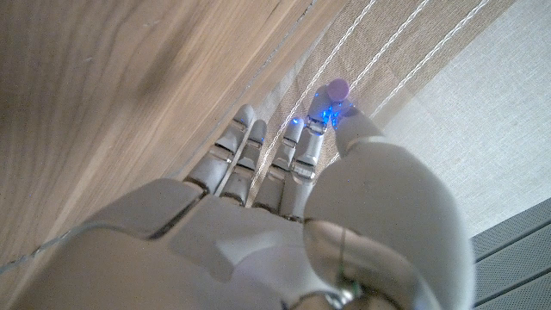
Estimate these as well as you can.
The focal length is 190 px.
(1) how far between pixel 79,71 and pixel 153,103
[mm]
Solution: roughly 79 mm
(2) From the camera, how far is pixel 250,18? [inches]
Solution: roughly 8.5 in
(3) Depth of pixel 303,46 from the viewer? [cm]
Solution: roughly 52.8 cm
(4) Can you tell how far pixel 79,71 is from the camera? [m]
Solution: roughly 0.115 m
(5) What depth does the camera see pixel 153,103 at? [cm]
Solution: roughly 19.3 cm
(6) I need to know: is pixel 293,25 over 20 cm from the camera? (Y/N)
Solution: Y
